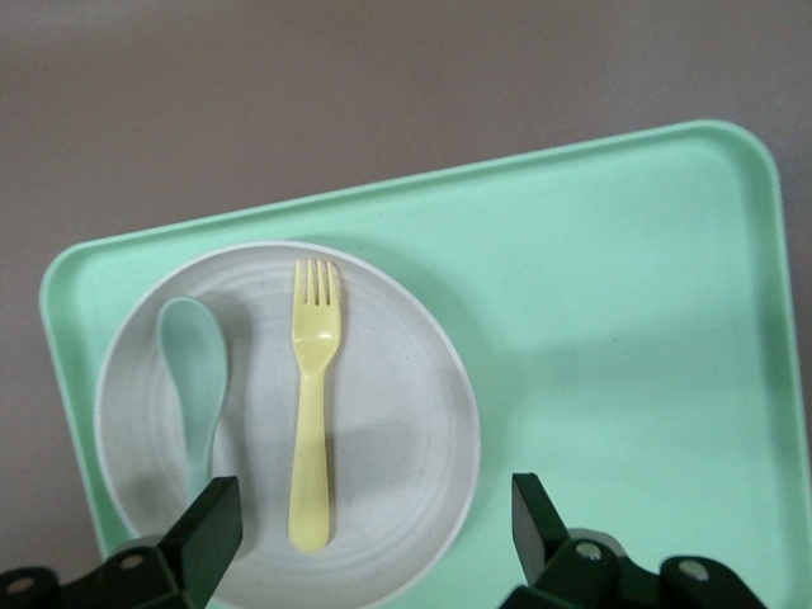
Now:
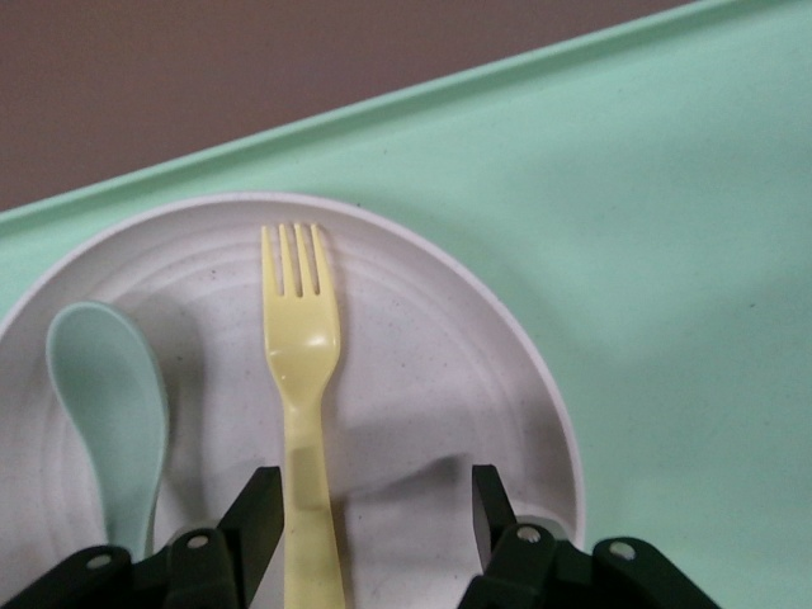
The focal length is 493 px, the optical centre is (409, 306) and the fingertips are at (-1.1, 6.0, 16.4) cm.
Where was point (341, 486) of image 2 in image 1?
[333, 428]
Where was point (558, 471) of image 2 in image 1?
[467, 433]
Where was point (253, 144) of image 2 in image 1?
[293, 204]
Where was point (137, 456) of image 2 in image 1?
[206, 397]
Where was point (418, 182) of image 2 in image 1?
[401, 236]
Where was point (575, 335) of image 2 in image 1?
[493, 347]
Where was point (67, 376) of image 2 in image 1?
[168, 343]
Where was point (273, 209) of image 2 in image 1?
[304, 251]
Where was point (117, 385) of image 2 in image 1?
[198, 351]
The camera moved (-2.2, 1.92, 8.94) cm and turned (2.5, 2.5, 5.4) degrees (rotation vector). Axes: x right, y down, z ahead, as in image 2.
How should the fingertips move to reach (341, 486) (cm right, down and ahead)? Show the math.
Same point in image 1: (333, 428)
Lens distortion: small
With the camera's turn undone = (333, 428) rotated by (-2.5, -2.5, -5.4) degrees = (323, 460)
Shift in y = 460 - 486 = -26 px
Pixels from centre = 460 - 306 = 154 px
Depth = (focal length * move down - pixels from centre * move ahead) / shift = (493 * 1.92 - 154 * 8.94) / (-26) = (946.56 - 1376.76) / (-26) = -430.2 / (-26) = 16.5 cm
Right of the camera = (x - centre x) * depth / focal length = (341 - 409) * 16.5 / 493 = -2.3 cm
Down from the camera = (y - centre y) * depth / focal length = (486 - 306) * 16.5 / 493 = 6.0 cm
From the fingertips = (right, down, depth) - fingertips = (-2.3, 6.0, 16.5) - (-1.1, 6.0, 16.4) = (-1.2, 0.0, 0.1) cm
Between the fingers? yes
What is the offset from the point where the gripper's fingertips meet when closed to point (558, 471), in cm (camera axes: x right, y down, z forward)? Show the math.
Same point in image 1: (467, 433)
Lens distortion: small
With the camera's turn undone = (467, 433) rotated by (-2.5, -2.5, -5.4) degrees = (459, 450)
Shift in x = 459 - 558 = -99 px
Pixels from centre = 459 - 409 = 50 px
Depth = (focal length * move right - pixels from centre * move ahead) / shift = (493 * (-2.2) - 50 * 8.94) / (-99) = (-1084.6 - 447) / (-99) = -1531.6 / (-99) = 15.5 cm
Right of the camera = (x - centre x) * depth / focal length = (558 - 409) * 15.5 / 493 = 4.7 cm
Down from the camera = (y - centre y) * depth / focal length = (471 - 306) * 15.5 / 493 = 5.2 cm
From the fingertips = (right, down, depth) - fingertips = (4.7, 5.2, 15.5) - (-1.1, 6.0, 16.4) = (5.8, -0.8, -0.9) cm
Between the fingers? no
